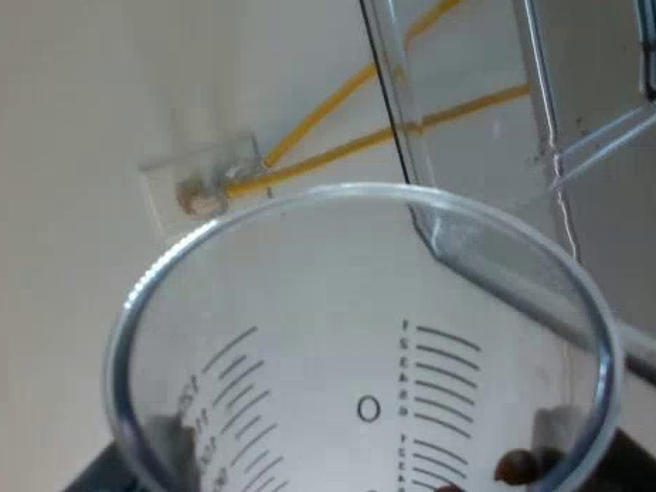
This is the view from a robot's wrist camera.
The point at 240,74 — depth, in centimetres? 82.7
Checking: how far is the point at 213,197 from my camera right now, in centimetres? 81.4
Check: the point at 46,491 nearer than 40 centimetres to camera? No.
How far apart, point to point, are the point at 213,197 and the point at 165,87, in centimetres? 11.3
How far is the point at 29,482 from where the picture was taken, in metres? 0.852
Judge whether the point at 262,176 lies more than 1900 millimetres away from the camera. No.
